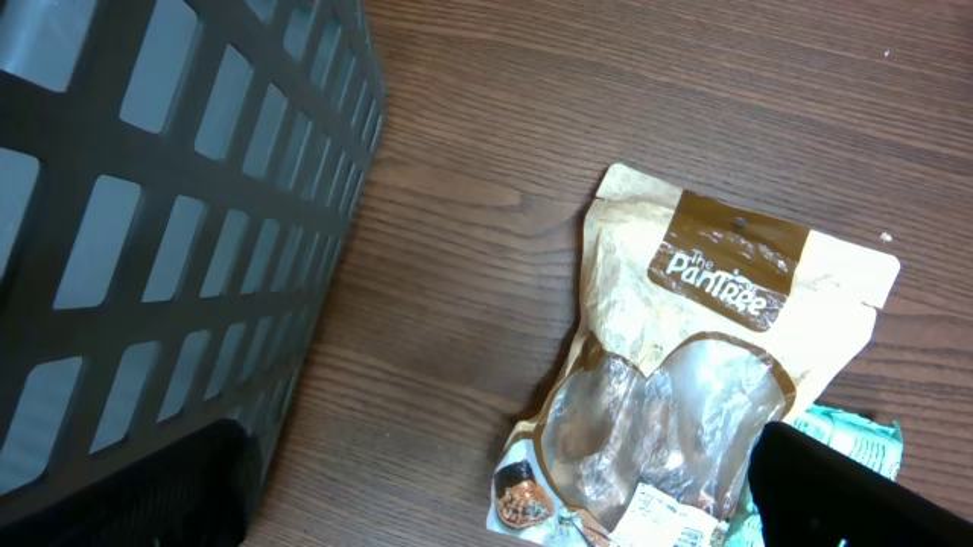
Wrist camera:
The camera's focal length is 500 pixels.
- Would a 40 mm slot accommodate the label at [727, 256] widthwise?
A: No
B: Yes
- A
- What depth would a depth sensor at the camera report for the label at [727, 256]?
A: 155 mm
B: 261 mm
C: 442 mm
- B
